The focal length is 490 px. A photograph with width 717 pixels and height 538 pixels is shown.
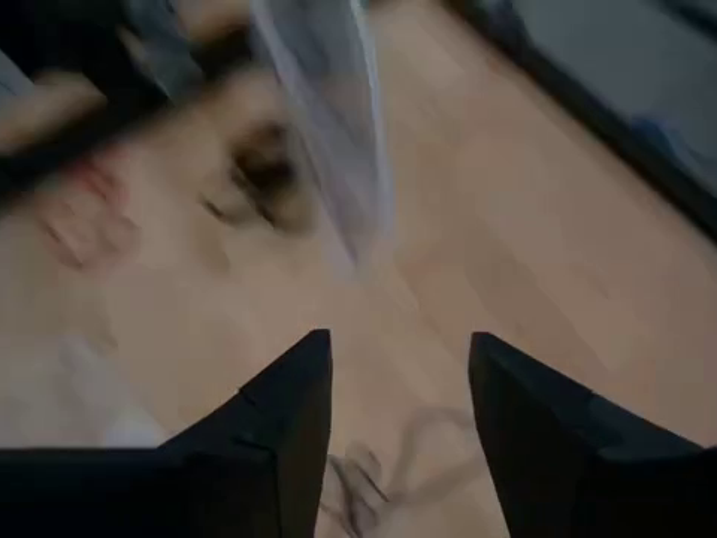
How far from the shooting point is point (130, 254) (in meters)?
0.490

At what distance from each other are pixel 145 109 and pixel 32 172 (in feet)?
0.483

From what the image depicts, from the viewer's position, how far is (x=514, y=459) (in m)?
0.080

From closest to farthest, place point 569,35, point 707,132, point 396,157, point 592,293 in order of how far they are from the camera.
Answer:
1. point 592,293
2. point 396,157
3. point 707,132
4. point 569,35

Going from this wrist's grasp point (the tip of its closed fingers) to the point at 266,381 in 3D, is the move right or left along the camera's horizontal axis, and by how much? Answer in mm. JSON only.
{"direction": "left", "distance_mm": 23}

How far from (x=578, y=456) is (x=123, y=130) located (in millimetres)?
623

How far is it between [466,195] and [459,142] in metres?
0.061

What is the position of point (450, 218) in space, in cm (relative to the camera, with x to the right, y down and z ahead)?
(8.2, -4.5, 43.4)

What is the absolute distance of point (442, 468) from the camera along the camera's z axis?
344mm

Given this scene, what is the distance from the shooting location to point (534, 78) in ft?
1.572

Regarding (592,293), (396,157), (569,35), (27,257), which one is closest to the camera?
(592,293)

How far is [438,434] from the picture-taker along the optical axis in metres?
0.356

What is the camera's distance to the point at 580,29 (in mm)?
1461

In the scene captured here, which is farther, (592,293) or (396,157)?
(396,157)

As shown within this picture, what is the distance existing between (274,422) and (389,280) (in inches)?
14.01

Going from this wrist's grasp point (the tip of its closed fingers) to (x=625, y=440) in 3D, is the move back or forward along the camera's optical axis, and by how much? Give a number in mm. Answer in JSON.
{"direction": "back", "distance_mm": 50}

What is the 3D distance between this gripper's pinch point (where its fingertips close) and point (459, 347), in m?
0.284

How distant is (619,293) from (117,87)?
1.785 ft

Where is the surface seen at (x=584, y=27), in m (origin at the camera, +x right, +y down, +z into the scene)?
(0.681, -0.727, 1.460)

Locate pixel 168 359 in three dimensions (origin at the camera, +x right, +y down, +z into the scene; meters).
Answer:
(-0.171, 0.081, 0.428)

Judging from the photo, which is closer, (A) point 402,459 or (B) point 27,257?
(A) point 402,459

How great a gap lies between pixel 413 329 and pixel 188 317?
20.6cm

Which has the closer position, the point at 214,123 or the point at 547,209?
the point at 547,209

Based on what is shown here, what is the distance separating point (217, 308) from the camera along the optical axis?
441 millimetres

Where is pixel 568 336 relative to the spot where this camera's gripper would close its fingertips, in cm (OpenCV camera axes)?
(15.0, 3.3, 25.9)

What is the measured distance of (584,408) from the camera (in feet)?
0.225

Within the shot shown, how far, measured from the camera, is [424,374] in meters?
0.377
